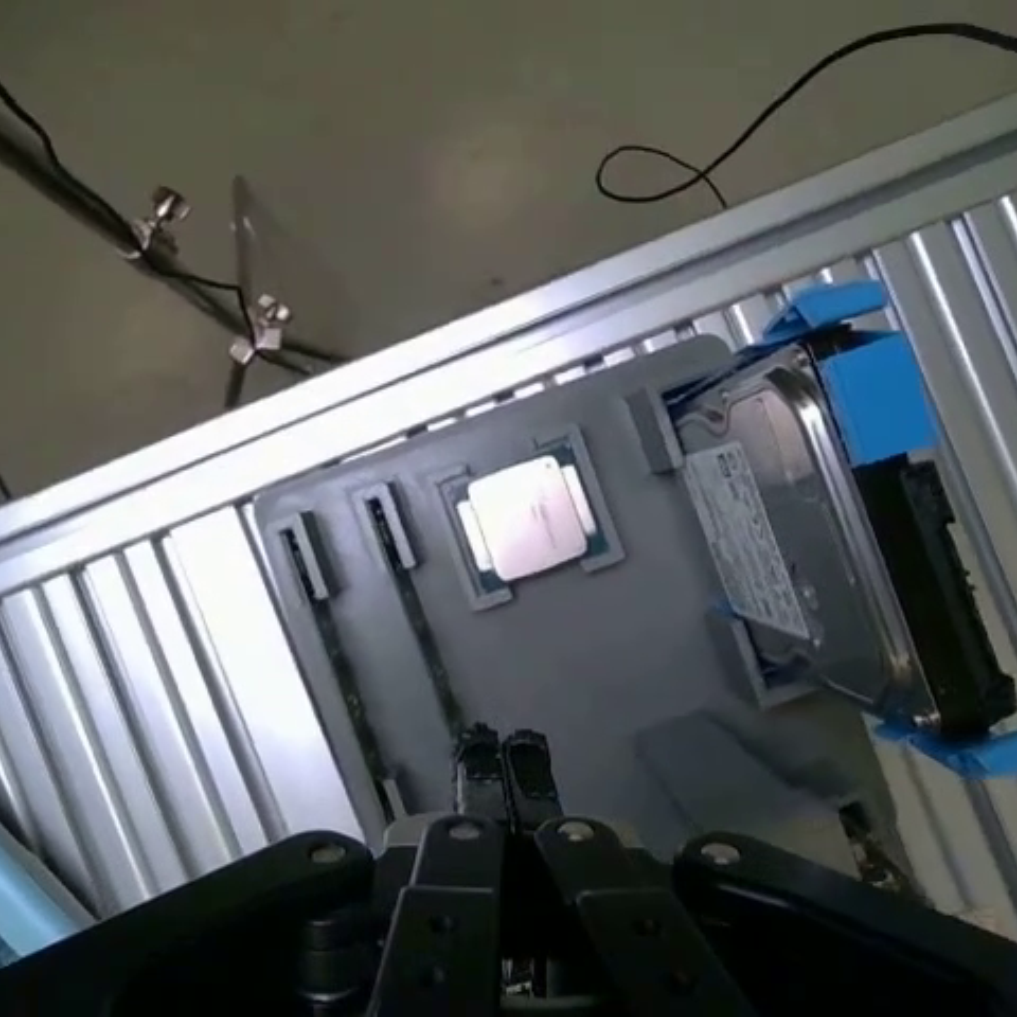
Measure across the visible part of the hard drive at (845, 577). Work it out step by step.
True size: about 9.7 cm
Endpoints: (765, 354), (896, 719)
Apparent size = sqrt((896 - 765)^2 + (719 - 354)^2) = 388 px
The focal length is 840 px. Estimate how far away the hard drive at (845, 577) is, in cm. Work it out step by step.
Depth = focal length * true size / apparent size = 840 * 9.7 / 388 = 21.0 cm
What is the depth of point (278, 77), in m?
1.184
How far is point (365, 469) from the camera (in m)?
0.344
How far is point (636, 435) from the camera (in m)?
0.337
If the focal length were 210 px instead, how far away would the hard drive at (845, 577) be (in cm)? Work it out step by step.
Depth = focal length * true size / apparent size = 210 * 9.7 / 388 = 5.2 cm
